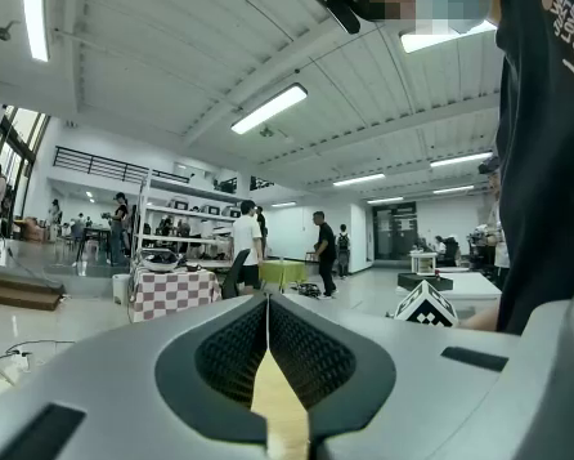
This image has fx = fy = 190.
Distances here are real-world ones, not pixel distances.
[INFO] dist the spot at pixel column 397, row 70 to the spot at pixel column 353, row 43: 0.67 meters
[INFO] camera depth of the spot at pixel column 346, row 190: 5.30 meters
[INFO] the spot at pixel column 397, row 70 depth (from camera): 1.64 meters
